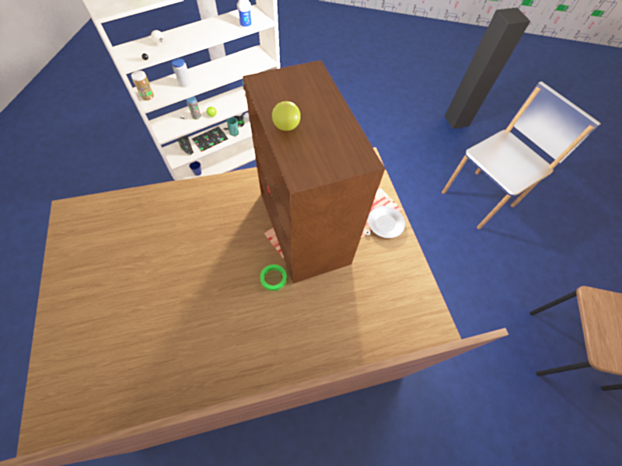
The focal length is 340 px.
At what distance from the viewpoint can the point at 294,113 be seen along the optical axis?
2.847 ft

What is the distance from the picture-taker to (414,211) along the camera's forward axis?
260.1 cm

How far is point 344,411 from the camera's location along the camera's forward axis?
1925 millimetres

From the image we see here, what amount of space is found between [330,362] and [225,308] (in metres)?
0.438

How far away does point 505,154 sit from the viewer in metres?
2.300

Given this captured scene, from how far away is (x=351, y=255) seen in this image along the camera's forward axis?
1.304m

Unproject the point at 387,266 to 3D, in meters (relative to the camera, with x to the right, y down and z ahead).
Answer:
(0.316, 0.139, 1.399)

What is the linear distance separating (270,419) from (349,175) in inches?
63.33

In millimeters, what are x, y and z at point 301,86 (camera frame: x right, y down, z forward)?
(-29, -434, 1006)

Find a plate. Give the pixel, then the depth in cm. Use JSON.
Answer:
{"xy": [386, 221], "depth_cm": 149.7}

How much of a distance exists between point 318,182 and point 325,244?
1.115 feet

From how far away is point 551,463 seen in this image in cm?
184.0

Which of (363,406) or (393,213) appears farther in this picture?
(363,406)

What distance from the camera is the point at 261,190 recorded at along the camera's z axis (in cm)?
152.5

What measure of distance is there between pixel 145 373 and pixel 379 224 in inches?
41.74

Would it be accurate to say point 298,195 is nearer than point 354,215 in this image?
Yes

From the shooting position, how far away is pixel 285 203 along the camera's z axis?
98.4 centimetres

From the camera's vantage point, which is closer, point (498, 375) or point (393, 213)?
point (393, 213)
